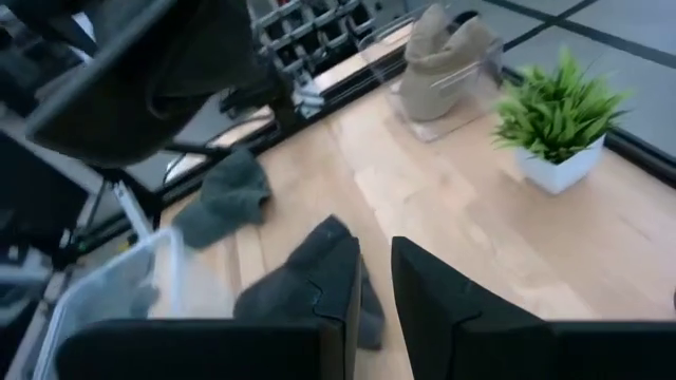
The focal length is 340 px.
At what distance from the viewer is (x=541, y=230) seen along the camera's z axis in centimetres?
40.4

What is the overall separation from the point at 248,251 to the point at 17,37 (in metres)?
0.39

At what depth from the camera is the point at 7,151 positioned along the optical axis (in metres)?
2.29

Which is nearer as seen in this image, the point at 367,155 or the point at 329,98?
the point at 367,155

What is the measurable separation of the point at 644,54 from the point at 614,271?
1916 mm

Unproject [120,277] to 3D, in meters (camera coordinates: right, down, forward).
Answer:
(-0.300, 0.117, 0.465)

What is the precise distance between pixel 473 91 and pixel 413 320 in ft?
1.79

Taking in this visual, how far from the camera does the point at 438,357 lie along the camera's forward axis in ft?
0.22

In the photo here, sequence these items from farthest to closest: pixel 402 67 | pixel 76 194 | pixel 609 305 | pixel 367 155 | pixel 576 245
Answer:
pixel 76 194 > pixel 402 67 > pixel 367 155 > pixel 576 245 > pixel 609 305

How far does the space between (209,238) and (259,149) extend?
22.8cm

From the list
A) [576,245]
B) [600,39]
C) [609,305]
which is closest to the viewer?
[609,305]

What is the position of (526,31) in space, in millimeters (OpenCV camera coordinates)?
(1189, -1021, 2149)

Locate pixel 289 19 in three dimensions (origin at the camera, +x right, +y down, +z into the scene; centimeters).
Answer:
(-30.9, -107.7, 212.5)

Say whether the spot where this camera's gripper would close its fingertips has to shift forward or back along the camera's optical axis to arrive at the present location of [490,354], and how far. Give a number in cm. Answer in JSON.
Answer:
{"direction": "back", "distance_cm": 6.2}

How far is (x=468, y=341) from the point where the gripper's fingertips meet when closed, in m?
0.06

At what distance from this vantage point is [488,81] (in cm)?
54.1

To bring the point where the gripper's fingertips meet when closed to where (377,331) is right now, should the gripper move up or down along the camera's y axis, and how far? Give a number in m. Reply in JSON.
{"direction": "down", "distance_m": 0.138}

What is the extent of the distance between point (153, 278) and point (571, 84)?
0.56 meters

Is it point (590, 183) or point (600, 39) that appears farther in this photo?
point (600, 39)

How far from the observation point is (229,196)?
2.022ft

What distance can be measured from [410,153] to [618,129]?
0.904ft

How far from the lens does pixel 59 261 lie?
29.85 inches

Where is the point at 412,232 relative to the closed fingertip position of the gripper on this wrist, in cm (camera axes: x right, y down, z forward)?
(9.1, 3.8, 36.6)

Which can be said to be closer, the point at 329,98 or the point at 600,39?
the point at 329,98

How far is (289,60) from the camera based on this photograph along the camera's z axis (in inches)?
87.74

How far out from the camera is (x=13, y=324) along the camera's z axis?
1466 millimetres

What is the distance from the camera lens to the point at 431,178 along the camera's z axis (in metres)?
0.52
